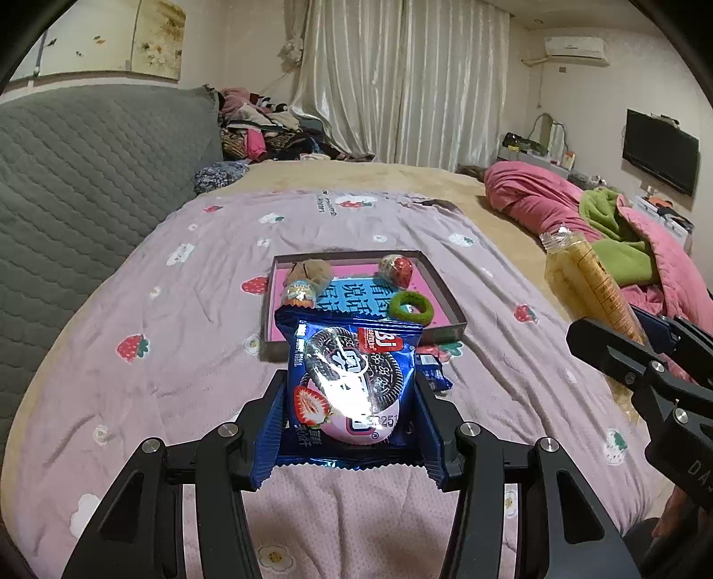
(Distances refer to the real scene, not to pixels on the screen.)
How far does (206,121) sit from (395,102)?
5.996 ft

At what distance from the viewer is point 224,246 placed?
1.929 ft

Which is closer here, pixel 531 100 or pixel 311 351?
pixel 311 351

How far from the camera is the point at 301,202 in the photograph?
0.814m

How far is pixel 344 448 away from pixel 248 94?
2265mm

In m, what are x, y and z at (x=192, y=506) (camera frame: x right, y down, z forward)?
(-0.159, 0.201, 0.185)

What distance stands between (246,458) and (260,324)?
0.365m

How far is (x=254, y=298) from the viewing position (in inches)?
18.10

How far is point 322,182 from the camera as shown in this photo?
3.599 feet

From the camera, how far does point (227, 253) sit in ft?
1.844

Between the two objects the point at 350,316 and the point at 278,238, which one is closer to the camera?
the point at 350,316

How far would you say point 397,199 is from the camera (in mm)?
902

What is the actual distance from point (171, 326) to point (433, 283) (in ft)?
1.553

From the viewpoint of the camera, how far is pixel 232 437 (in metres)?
0.072

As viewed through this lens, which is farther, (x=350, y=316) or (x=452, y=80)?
(x=452, y=80)

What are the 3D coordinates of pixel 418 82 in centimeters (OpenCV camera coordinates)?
(65.2, -217.5, 197.7)

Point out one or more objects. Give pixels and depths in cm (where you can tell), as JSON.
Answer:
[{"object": "shallow dark box", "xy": [450, 303], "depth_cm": 45.1}, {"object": "green hair ring", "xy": [412, 307]}, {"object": "foil-wrapped sweet", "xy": [299, 294], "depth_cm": 40.5}, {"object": "blue cookie packet", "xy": [352, 379], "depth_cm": 10.3}, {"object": "red foil candy", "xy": [397, 270], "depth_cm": 48.2}, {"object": "small blue wrapper", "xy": [430, 372]}]

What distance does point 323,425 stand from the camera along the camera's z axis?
0.089 m
